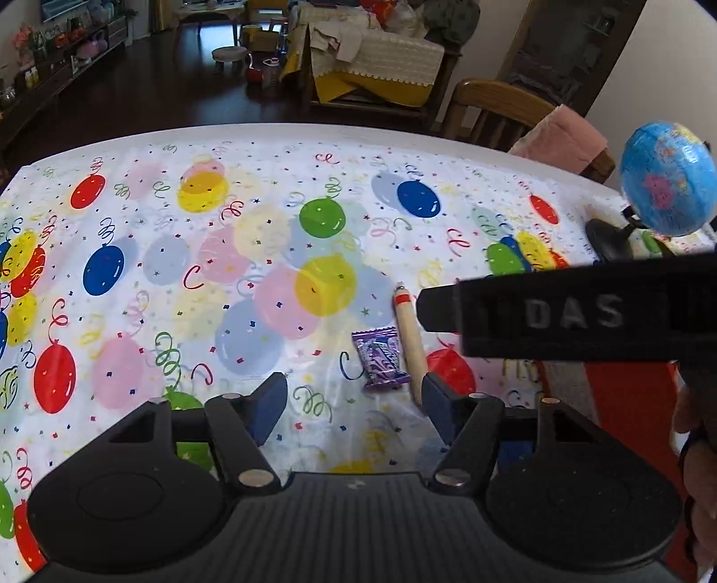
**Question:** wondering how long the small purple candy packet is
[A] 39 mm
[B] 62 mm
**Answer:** A

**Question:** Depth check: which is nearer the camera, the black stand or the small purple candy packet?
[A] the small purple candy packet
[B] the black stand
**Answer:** A

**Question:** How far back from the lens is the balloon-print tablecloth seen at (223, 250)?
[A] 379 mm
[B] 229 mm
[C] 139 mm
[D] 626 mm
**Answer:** B

